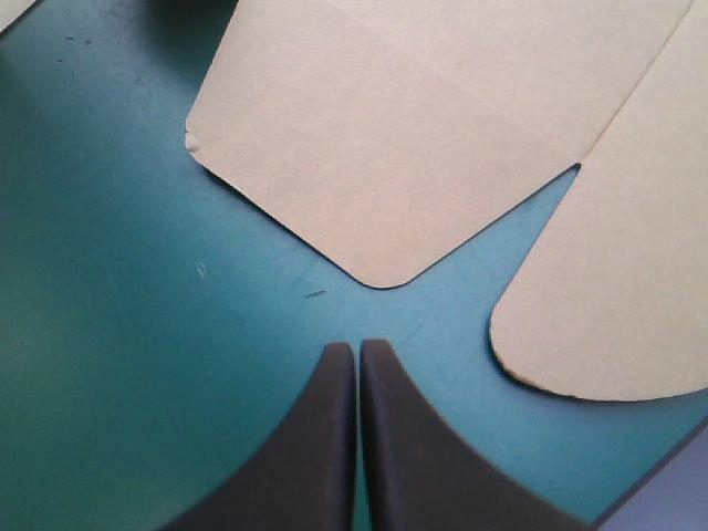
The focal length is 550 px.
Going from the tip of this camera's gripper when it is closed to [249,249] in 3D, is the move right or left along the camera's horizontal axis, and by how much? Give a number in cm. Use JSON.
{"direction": "left", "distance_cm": 4.6}

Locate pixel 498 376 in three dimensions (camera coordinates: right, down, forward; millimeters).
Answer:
(59, 55, 218)

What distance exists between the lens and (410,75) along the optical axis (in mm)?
265

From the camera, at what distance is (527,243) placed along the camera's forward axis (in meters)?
0.235

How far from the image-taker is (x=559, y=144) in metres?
0.248

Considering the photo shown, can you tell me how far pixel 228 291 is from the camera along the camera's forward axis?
9.36 inches

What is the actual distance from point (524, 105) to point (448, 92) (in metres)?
0.036

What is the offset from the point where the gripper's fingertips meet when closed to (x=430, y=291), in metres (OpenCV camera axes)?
(0.033, -0.009, 0.111)

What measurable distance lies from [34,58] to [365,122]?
0.177 metres

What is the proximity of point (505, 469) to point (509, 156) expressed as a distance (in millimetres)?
131

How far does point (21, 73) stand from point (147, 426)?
193mm

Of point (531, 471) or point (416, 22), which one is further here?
point (416, 22)

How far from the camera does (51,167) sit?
26.4 cm

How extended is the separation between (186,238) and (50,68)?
0.406 feet

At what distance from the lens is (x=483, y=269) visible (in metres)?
0.233

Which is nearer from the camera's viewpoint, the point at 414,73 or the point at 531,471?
the point at 531,471

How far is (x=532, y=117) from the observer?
253 mm

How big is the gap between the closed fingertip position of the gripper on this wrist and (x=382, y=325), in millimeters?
109

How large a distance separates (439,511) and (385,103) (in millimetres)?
222

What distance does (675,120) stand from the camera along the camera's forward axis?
9.75 inches

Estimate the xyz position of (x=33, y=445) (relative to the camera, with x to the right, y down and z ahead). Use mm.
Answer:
(-128, 84, 224)

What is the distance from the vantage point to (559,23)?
0.268 metres

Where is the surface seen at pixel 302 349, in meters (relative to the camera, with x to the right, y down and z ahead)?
(-0.020, 0.046, 0.228)

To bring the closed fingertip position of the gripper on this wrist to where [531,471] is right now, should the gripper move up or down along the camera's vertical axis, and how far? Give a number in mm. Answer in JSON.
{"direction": "down", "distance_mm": 56}

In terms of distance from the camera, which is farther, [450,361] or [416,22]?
[416,22]
